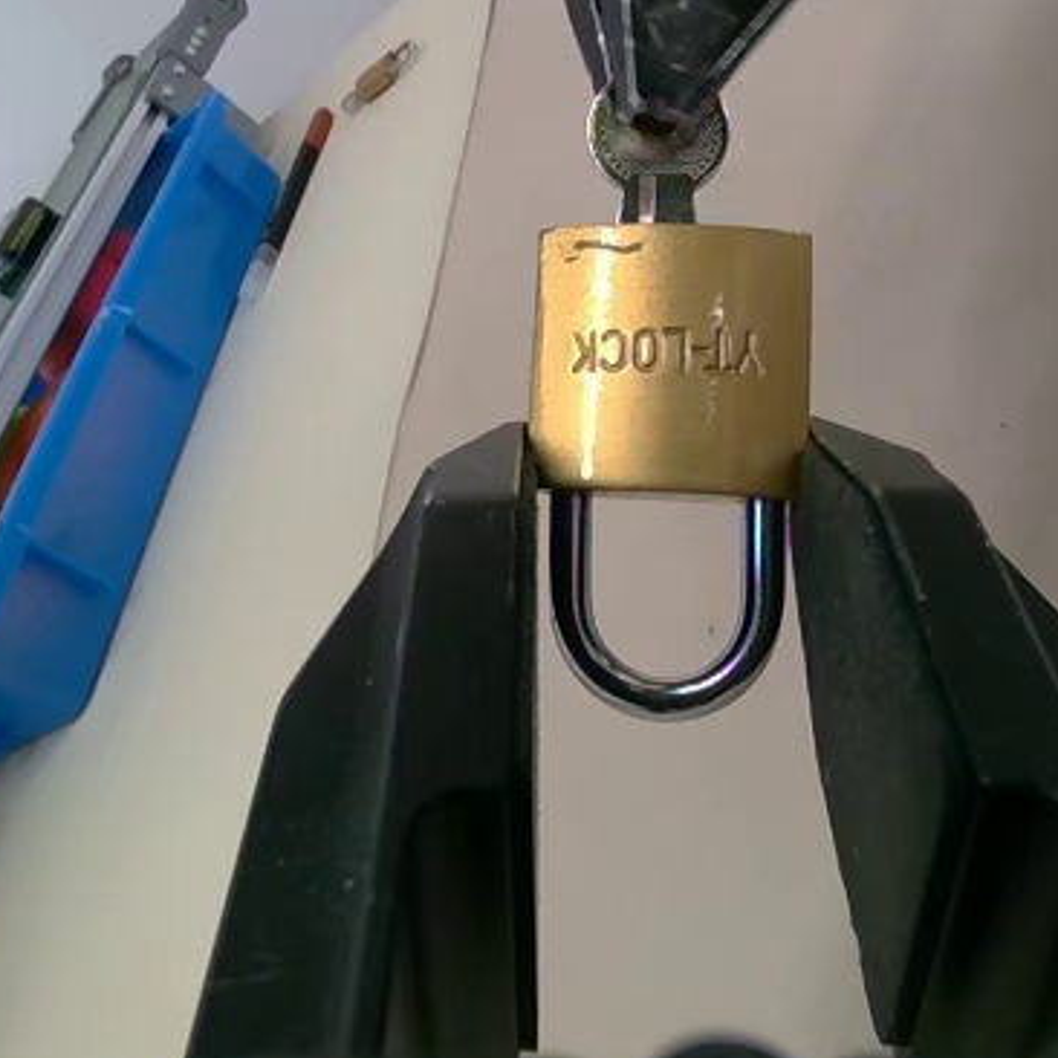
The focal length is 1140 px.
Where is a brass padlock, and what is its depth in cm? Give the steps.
Position in the image: (672, 328)
Opposite edges: (539, 352), (808, 365)
Span in the image = sqrt((808 - 539)**2 + (365 - 352)**2) = 269 px
Actual span ~ 2.4 cm
Distance = focal length * actual span / span in the image = 1140 * 2.4 / 269 = 10.2 cm
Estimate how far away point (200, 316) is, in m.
0.55
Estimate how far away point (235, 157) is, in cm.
61.8
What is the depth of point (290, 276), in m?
0.55
